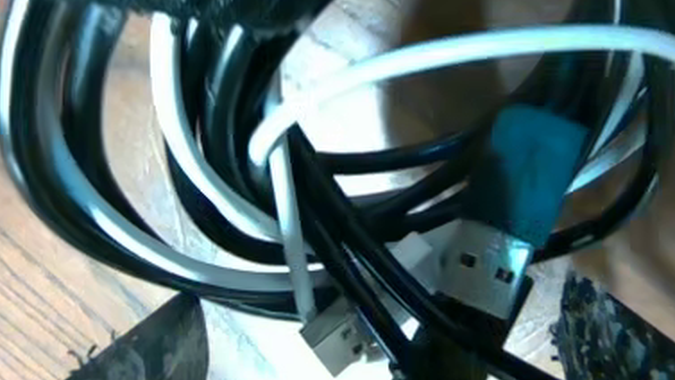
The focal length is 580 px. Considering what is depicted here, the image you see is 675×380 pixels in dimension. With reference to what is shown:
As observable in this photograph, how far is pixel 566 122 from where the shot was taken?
90mm

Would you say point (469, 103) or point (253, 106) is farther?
point (469, 103)

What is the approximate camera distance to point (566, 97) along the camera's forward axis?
0.090 metres

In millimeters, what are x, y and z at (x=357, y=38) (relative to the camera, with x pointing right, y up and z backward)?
(4, 33, -123)

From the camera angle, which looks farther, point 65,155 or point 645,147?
point 645,147

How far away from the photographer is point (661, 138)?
0.090 metres

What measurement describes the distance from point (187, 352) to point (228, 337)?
0.210ft

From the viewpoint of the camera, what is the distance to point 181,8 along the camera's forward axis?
49 millimetres

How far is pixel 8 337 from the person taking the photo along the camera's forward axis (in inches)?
7.80

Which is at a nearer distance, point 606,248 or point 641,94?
point 641,94

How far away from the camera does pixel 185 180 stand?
0.259ft

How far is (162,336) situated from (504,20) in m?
0.083

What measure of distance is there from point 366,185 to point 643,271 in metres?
0.060

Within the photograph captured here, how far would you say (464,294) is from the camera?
3.69 inches

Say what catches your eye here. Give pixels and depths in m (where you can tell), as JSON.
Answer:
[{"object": "silver plug", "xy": [471, 266], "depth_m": 0.094}, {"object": "cables", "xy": [391, 70]}, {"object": "teal plug", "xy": [532, 160], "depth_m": 0.091}]

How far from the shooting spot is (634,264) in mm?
115

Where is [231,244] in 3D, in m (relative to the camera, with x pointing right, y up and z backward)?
(-0.016, -0.008, -0.090)

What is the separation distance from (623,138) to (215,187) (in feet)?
0.232
